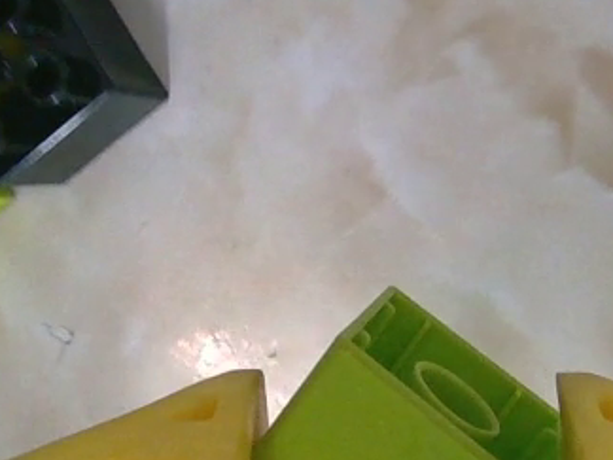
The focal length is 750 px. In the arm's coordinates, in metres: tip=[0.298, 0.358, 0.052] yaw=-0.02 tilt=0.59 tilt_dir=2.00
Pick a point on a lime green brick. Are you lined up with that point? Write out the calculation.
Lime green brick: pixel (409, 457)
Going straight down, the gripper lands at: (400, 416)
Error right in the image ≈ 0.005 m
Error up in the image ≈ 0.001 m
Image right, in the arm's axes = (cos(yaw), sin(yaw)) = (cos(-0.02), sin(-0.02)) = (1.000, -0.020)
Image up, in the arm's axes = (-sin(yaw), cos(yaw)) = (0.020, 1.000)
Move = error right × image right + error up × image up = 0.005 × (1.000, -0.020) + 0.001 × (0.020, 1.000) = (0.005, 0.001) m
New position = tip + move = (0.298, 0.358) + (0.005, 0.001) = (0.303, 0.359) m
Distance to move = √(0.005² + 0.001²) = 0.005 m
Lined up (within 0.02 m)? 0.005 < 0.02, so yes
